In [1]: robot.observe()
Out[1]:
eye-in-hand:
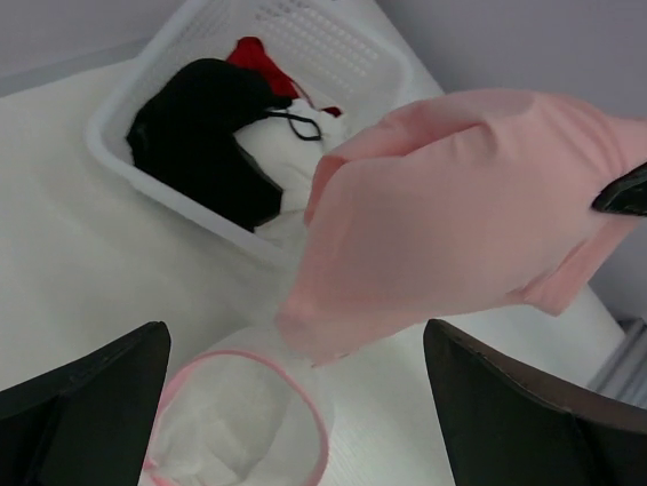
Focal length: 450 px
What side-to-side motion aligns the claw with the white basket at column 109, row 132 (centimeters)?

Seen from the wrist camera, the white basket at column 109, row 132 is offset from the fingertips by 17.3 centimetres left.

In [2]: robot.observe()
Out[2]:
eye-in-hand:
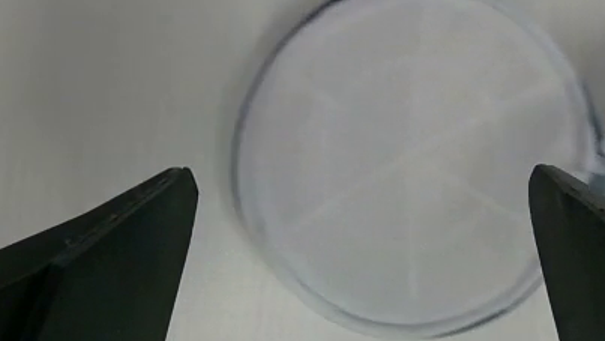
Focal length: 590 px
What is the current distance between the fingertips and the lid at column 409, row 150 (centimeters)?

Distance from the claw tips to the lid at column 409, row 150 is estimated at 13.2 centimetres.

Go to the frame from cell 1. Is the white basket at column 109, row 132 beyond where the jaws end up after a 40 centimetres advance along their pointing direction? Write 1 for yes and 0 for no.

0

